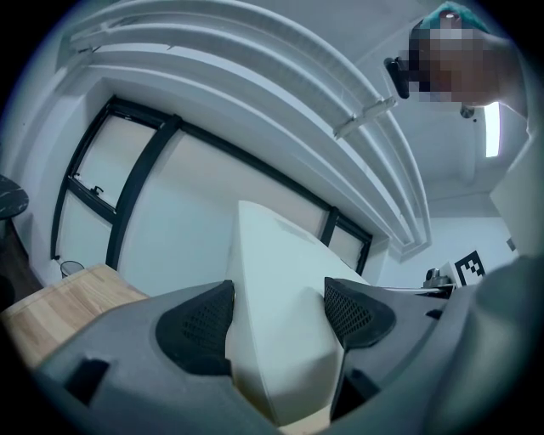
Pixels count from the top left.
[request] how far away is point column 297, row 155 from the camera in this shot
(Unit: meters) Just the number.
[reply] 0.796
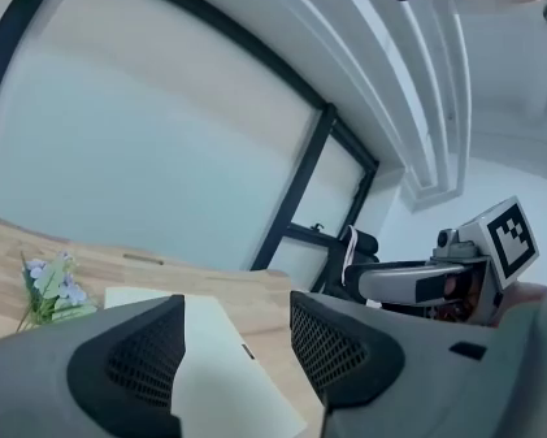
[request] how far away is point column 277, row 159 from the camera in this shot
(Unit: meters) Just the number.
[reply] 1.140
